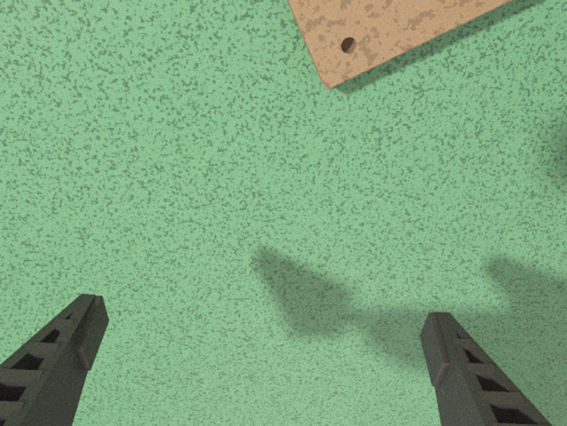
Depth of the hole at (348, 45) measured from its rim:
0.6 centimeters
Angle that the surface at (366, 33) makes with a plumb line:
90 deg
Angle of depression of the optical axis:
58 deg
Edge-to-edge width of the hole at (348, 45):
0.5 centimeters
